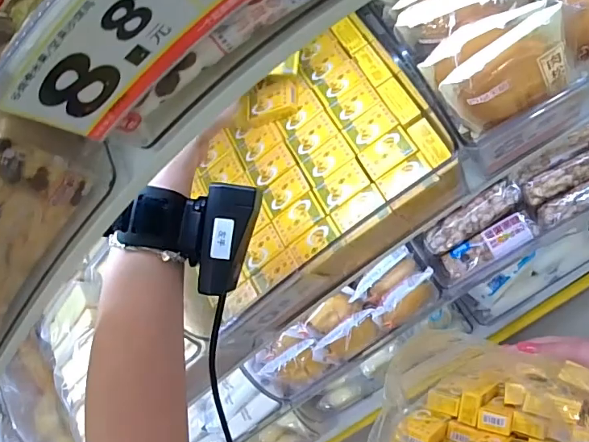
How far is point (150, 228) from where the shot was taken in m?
0.291

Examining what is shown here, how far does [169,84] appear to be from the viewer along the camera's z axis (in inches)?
8.21

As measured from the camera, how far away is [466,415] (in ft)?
1.101

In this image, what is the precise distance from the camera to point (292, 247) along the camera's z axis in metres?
0.386

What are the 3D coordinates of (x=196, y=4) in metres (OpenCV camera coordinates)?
(-0.041, -0.082, 0.173)

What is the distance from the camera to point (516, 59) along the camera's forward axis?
271mm

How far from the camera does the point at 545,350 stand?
0.370 metres

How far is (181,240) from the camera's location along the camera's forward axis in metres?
0.307

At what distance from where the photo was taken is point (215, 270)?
0.311m

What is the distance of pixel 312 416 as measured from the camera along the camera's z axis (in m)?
0.815

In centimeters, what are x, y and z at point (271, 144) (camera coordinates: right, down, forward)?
(-2.1, -6.4, 41.9)
